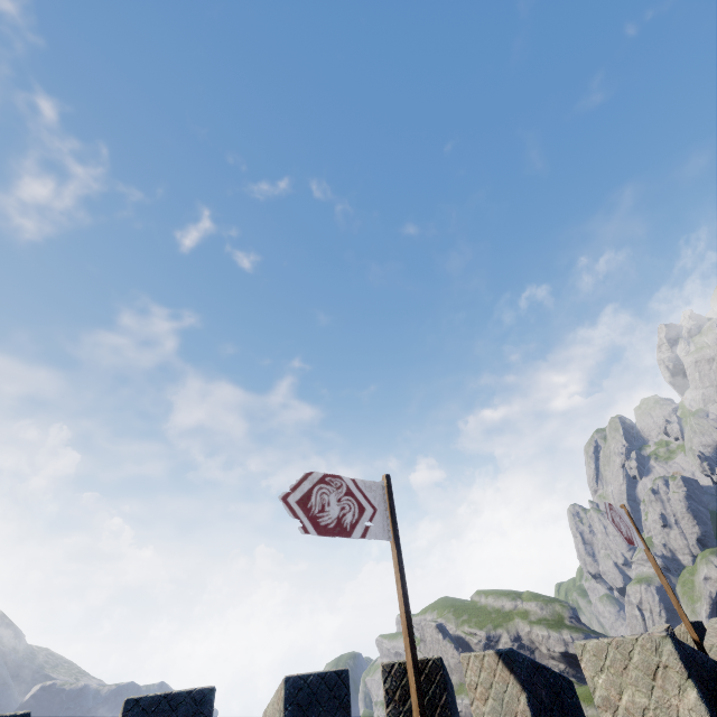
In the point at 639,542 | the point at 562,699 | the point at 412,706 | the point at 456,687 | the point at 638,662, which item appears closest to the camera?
the point at 638,662

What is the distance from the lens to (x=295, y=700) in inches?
255

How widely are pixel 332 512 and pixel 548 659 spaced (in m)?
98.7

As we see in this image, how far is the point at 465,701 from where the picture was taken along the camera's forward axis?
243 feet

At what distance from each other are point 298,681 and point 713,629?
12.5 m

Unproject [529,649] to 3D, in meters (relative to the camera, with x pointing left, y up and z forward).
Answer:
(-36.78, -62.59, 77.19)

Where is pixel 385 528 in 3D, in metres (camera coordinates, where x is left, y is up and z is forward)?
(-0.66, -4.08, 8.62)

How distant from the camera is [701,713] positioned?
12.9 feet

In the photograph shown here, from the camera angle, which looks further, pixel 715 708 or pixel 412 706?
pixel 412 706

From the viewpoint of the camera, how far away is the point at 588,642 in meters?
5.02

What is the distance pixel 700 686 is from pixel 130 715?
768 centimetres

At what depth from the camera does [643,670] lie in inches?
174

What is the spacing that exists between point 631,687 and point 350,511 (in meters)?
5.33

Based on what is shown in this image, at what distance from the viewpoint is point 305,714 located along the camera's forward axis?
6.44m

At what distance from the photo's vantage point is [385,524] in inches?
341

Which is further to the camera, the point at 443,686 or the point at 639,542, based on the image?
the point at 639,542

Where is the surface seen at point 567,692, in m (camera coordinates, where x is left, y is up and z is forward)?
(-3.46, -5.53, 5.93)

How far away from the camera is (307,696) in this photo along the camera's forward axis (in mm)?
6605

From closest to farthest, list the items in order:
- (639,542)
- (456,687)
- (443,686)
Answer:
(443,686) < (639,542) < (456,687)

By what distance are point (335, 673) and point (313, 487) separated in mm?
3474

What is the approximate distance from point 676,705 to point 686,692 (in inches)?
8.0

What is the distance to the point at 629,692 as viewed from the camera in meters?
4.50

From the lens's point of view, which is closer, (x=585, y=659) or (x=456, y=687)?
(x=585, y=659)
